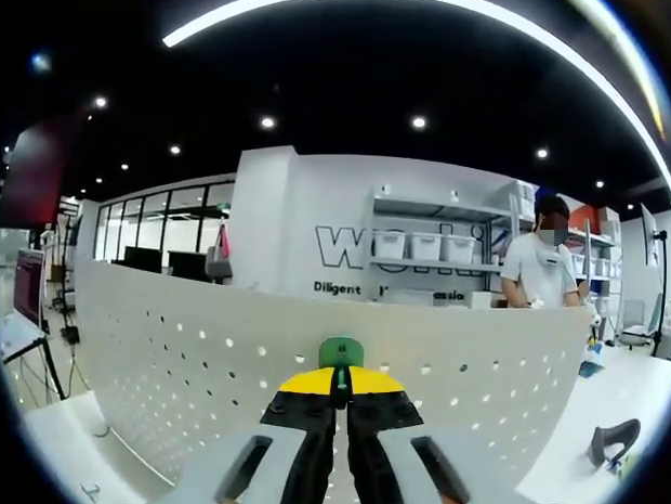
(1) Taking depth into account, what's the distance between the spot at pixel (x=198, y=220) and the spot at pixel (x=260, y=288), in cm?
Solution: I get 206.7 centimetres.
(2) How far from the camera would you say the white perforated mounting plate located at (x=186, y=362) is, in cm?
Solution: I'd estimate 14.2 centimetres.
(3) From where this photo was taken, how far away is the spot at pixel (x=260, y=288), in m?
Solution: About 2.417 metres from the camera.
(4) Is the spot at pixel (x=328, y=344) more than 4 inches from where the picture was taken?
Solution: Yes.
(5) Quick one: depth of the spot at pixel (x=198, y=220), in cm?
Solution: Depth: 342.4 centimetres.
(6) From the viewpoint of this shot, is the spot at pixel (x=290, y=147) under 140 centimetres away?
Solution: No.
